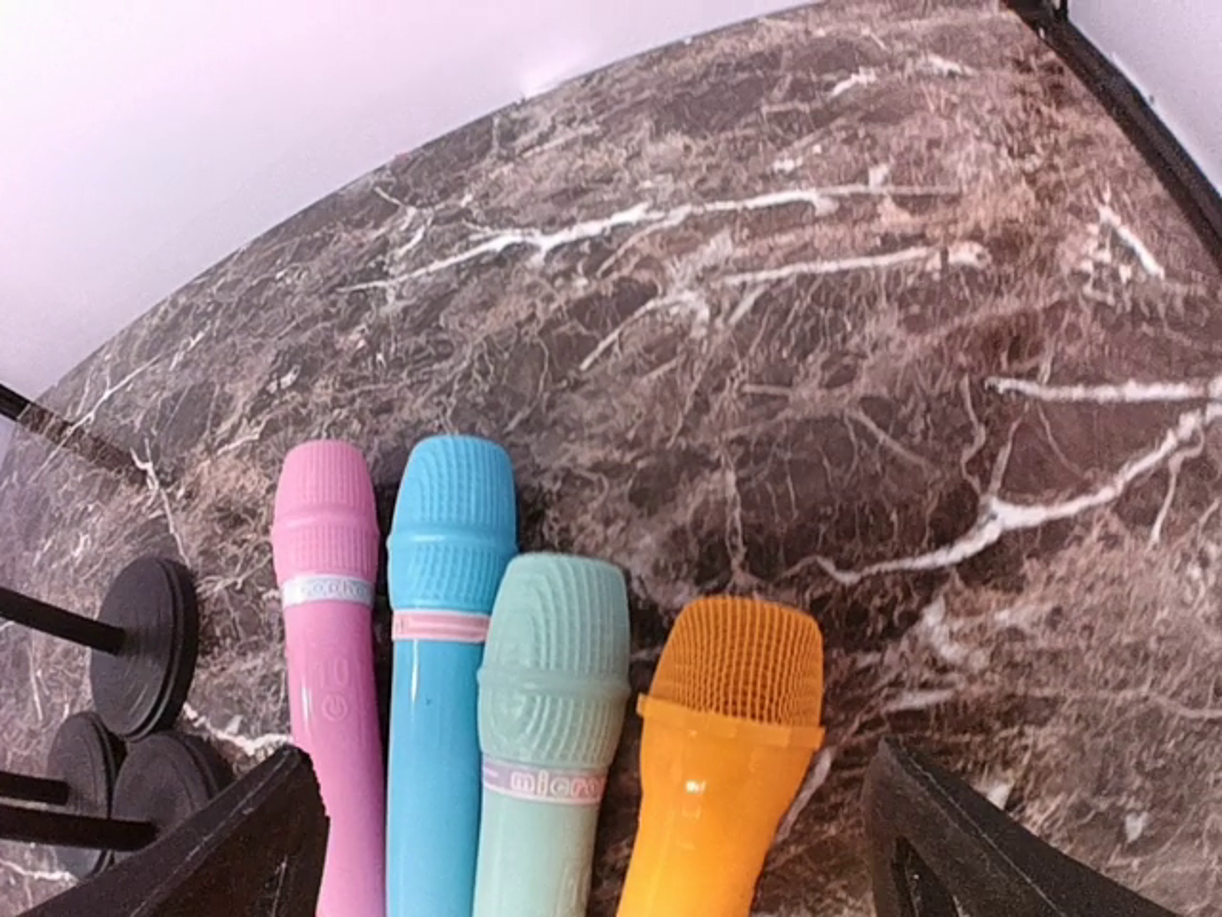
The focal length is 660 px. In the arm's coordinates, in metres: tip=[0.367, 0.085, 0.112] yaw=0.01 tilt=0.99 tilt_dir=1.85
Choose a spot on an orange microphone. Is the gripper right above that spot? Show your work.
Orange microphone: pixel (732, 707)
Where the gripper would land: (686, 786)
Gap right in the image ≈ 0.011 m
Gap up in the image ≈ 0.018 m
Image right, in the arm's axes = (cos(yaw), sin(yaw)) = (cos(0.01), sin(0.01)) = (1.000, 0.010)
Image up, in the arm's axes = (-sin(yaw), cos(yaw)) = (-0.010, 1.000)
Move = gap right · image right + gap up · image up = 0.011 · (1.000, 0.010) + 0.018 · (-0.010, 1.000) = (0.011, 0.018) m
New position = tip + move = (0.367, 0.085) + (0.011, 0.018) = (0.378, 0.103) m
Length of the move = √(0.011² + 0.018²) = 0.021 m
Lined up (within 0.02 m)? 0.021 ≥ 0.02, so no
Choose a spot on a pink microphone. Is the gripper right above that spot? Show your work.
Pink microphone: pixel (325, 530)
Where the gripper would land: (686, 786)
Gap right in the image ≈ -0.136 m
Gap up in the image ≈ 0.088 m
Image right, in the arm's axes = (cos(yaw), sin(yaw)) = (cos(0.01), sin(0.01)) = (1.000, 0.010)
Image up, in the arm's axes = (-sin(yaw), cos(yaw)) = (-0.010, 1.000)
Move = gap right · image right + gap up · image up = -0.136 · (1.000, 0.010) + 0.088 · (-0.010, 1.000) = (-0.137, 0.087) m
New position = tip + move = (0.367, 0.085) + (-0.137, 0.087) = (0.230, 0.172) m
Length of the move = √((-0.137)² + 0.087²) = 0.162 m
Lined up (within 0.02 m)? 0.162 ≥ 0.02, so no
